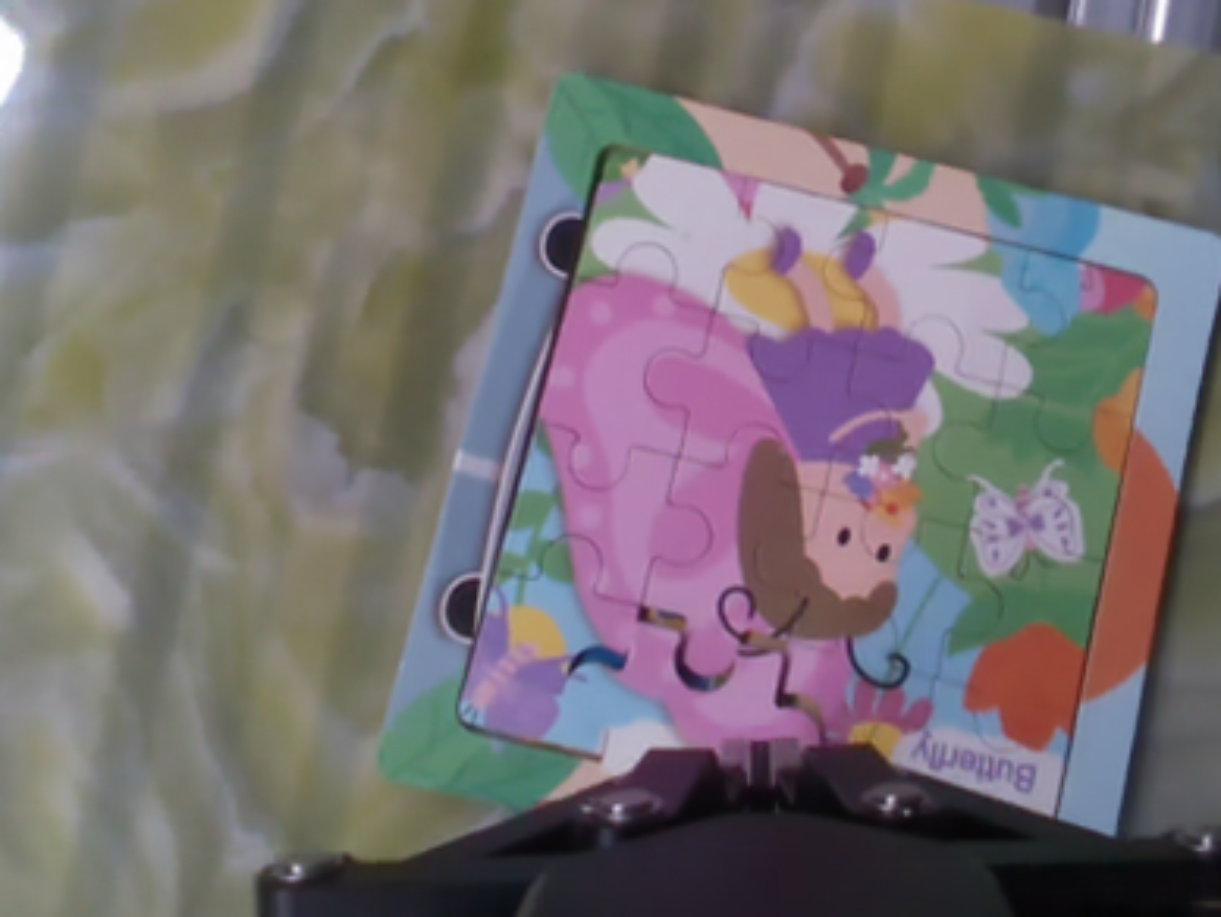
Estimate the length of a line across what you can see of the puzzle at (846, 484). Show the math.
Physical size ≈ 13.8 cm
Edge pixels: (514, 420), (1164, 547)
Size in pixels = √((1164 − 514)² + (547 − 420)²) = 662 px
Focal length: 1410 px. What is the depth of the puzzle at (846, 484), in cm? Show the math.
Depth = focal length × physical size / size in pixels = 1410 × 13.8 / 662 = 29.4 cm
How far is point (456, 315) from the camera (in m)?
0.30
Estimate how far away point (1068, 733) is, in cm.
29.3
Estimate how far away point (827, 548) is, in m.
0.29
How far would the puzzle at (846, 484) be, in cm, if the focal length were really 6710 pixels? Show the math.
Depth = focal length × physical size / size in pixels = 6710 × 13.8 / 662 = 139.9 cm
